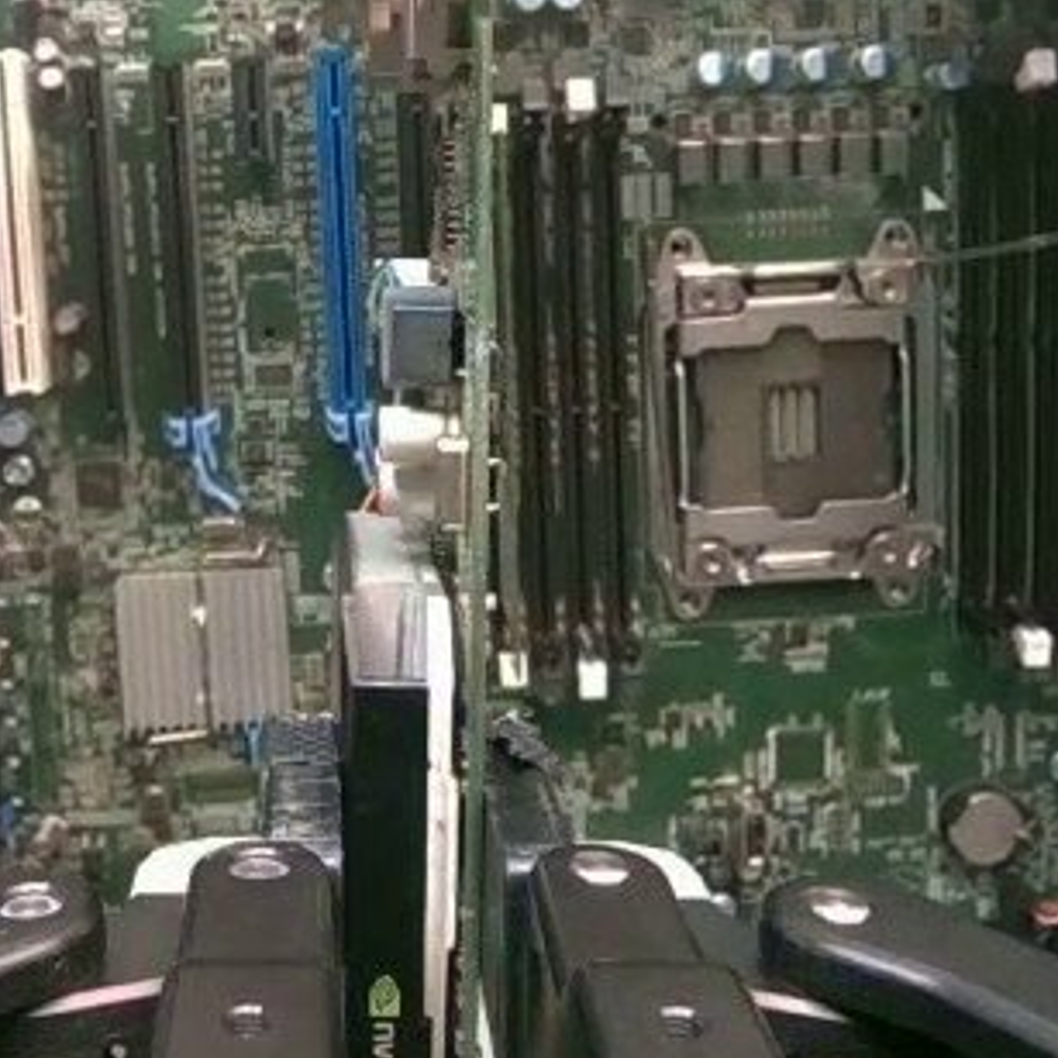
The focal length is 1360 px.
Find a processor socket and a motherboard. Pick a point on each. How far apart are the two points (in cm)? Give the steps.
Processor socket: at (777, 446), depth ≈ 35.4 cm
Motherboard: at (801, 108), depth ≈ 34.7 cm
Gap in the image plane ≈ 8.7 cm
Depth gap = 35.4 - 34.7 = 0.7 cm
Distance = √(gap in the image plane² + depth gap²) = √(8.7² + 0.7²) = 8.7 cm
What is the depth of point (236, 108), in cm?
34.4
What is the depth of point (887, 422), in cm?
35.5
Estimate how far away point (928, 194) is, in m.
0.350
